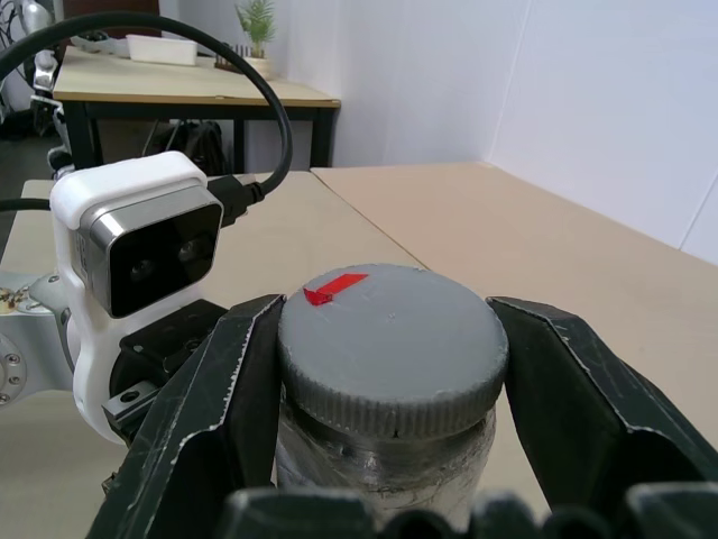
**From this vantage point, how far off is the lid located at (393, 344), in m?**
0.084 metres

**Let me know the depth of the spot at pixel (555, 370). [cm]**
7.3 centimetres

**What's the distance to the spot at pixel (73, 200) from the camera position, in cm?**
12.7 centimetres

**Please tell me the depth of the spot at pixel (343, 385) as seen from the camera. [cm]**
7.5 centimetres

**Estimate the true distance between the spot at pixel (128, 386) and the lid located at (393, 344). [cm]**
12.1 centimetres

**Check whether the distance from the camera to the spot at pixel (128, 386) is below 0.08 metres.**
nope

